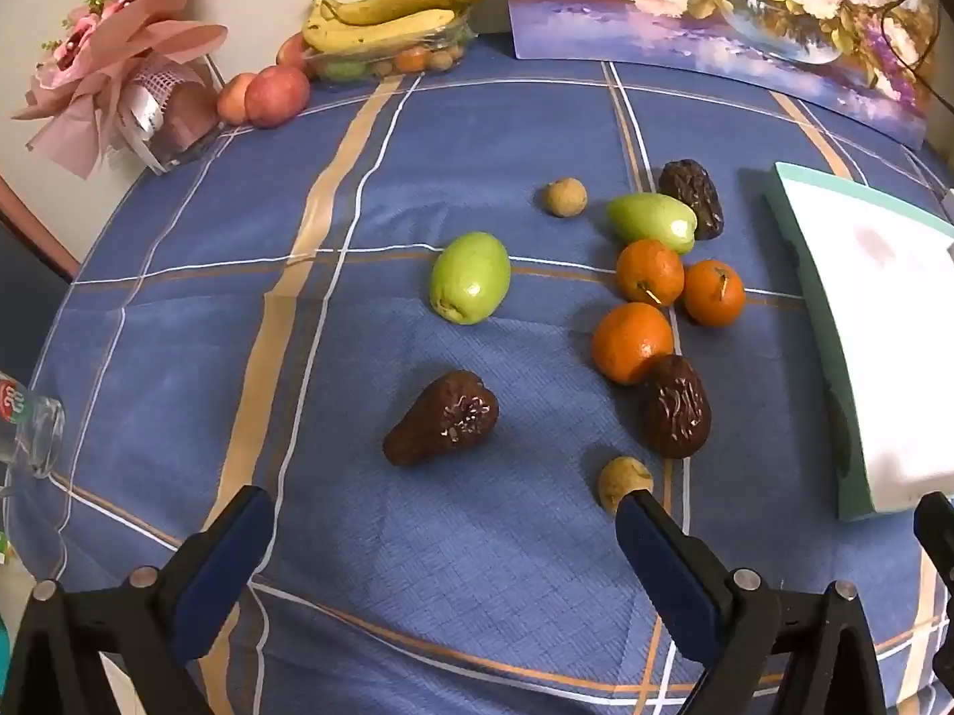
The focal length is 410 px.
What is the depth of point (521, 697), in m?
0.132
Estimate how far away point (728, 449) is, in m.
0.159
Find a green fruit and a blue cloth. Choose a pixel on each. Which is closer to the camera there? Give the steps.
Green fruit: at (469, 279), depth ~ 19.2 cm
Blue cloth: at (454, 609), depth ~ 15.7 cm
Compare the depths: 15.7 < 19.2
Answer: blue cloth
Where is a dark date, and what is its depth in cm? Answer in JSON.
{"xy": [675, 409], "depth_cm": 14.6}
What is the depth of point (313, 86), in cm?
39.1
